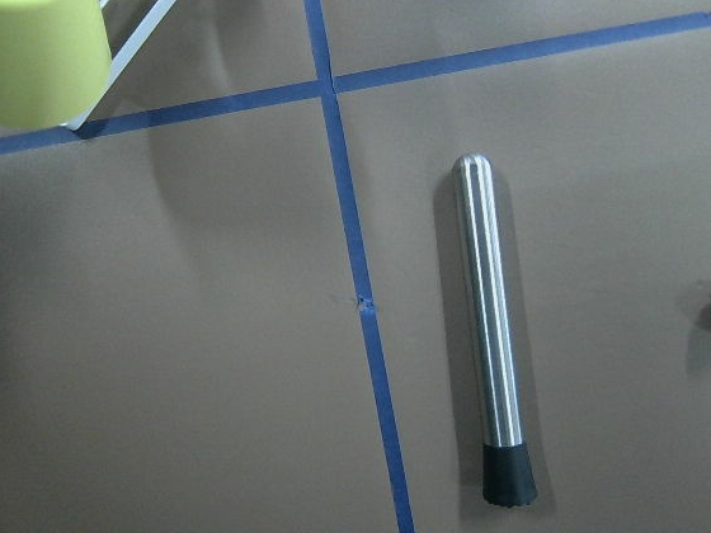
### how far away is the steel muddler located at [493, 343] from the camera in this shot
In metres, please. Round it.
0.35 metres from the camera.

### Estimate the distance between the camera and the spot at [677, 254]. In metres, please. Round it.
0.37 metres, roughly.

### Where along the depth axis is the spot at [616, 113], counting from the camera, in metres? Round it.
Somewhere near 0.36 metres.

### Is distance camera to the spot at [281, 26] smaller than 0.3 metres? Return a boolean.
false

